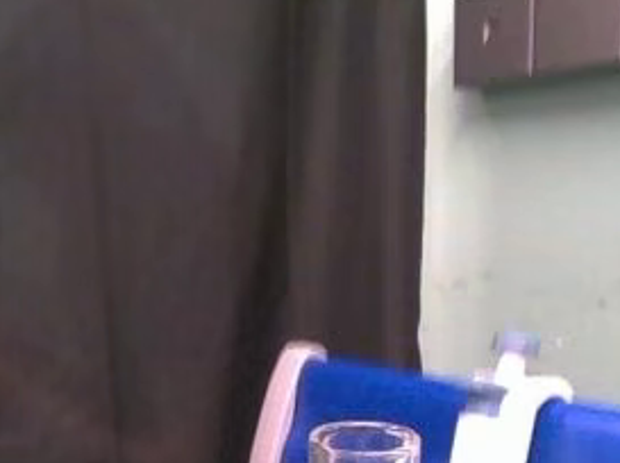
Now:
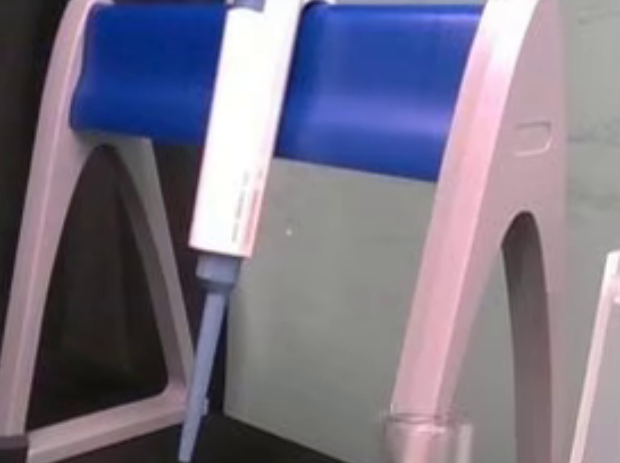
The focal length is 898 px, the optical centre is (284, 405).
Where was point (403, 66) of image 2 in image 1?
out of view
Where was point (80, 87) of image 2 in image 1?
[292, 437]
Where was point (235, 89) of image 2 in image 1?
out of view
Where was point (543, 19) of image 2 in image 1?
out of view
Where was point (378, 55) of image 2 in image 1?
out of view
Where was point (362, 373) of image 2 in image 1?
out of view
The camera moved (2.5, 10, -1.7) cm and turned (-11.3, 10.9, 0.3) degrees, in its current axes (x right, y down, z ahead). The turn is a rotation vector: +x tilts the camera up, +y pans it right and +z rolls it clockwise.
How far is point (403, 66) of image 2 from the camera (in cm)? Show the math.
In image 1: out of view, so can't triangulate
Depth ≈ 36.0 cm
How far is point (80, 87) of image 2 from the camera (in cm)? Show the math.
In image 1: (292, 437)
Lens distortion: small
Without the rotation = (292, 437) rotated by (11.3, -10.9, -0.3) degrees = (117, 258)
Shift in y = 258 − 87 = 171 px
Pixels from centre = 258 − 405 = -147 px
Depth = (focal length × move down − pixels from centre × move ahead) / shift = (898 × 10 − (-147) × (-1.7)) / 171 = (8980 − 249.9) / 171 = 8730.1 / 171 = 51.1 cm
